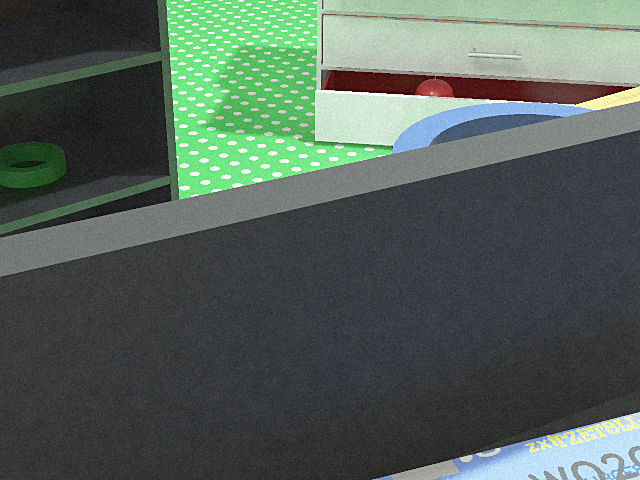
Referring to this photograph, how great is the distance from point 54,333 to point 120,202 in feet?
4.895

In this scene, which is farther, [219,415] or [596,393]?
[596,393]

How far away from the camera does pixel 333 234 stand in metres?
0.180

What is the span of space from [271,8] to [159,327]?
277.1 centimetres

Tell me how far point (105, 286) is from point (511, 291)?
8.8 cm

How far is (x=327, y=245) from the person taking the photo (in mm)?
180

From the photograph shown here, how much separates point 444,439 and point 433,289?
0.134 ft

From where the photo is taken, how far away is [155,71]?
4.555ft

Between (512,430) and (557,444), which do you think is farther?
(512,430)

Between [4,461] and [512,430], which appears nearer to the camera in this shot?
[4,461]

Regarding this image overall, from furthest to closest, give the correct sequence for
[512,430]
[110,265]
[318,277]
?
1. [512,430]
2. [318,277]
3. [110,265]

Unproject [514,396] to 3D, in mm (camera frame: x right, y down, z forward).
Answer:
(44, 35, 225)

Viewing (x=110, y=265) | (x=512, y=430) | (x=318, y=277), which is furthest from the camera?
(x=512, y=430)

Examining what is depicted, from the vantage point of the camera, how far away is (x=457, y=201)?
190 mm

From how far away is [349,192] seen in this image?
0.588ft

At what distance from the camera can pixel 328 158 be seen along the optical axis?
1978 mm

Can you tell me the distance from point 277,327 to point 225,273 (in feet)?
0.056

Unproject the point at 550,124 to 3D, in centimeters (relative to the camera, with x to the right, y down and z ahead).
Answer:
(4.7, -2.4, 20.7)

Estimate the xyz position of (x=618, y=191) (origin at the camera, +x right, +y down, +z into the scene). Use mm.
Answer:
(63, -10, 210)

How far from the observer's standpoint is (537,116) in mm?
346

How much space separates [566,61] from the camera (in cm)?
199.0

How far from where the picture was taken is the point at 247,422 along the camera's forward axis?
0.191 m

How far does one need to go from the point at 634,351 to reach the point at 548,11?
1.809 m
